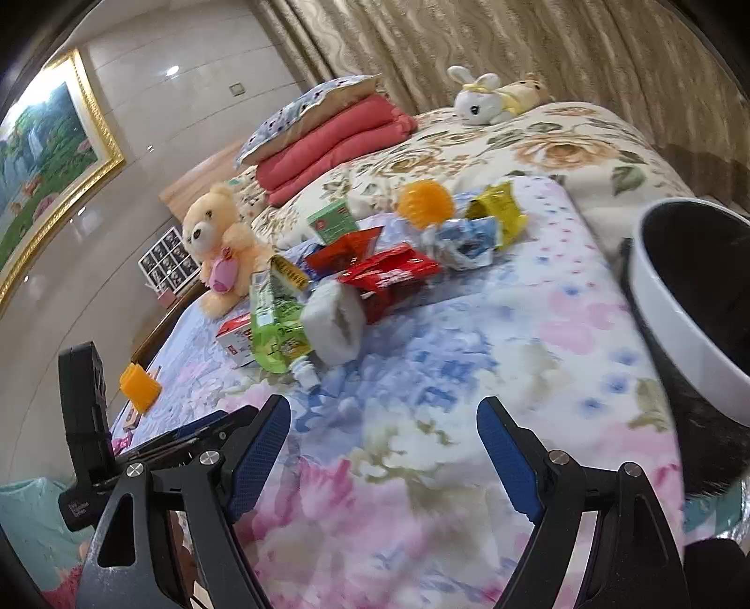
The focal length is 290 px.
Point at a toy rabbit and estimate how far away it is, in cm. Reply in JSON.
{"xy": [483, 98], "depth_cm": 55.3}
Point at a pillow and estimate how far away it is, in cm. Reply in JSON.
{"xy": [337, 130], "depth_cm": 77.4}
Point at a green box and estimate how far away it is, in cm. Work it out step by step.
Pixel: (333, 219)
Edge pixels: (314, 232), (350, 213)
Apparent span = sqrt((350 - 314)^2 + (232 - 213)^2) = 41 px
Actual span: about 4.6 cm
Distance from the camera = focal length * actual span / apparent span = 290 * 4.6 / 41 = 32.5 cm
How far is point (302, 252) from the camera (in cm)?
51.0
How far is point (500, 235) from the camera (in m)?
0.23
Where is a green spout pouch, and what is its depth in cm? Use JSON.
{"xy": [276, 324], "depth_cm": 23.6}
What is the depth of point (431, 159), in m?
0.53
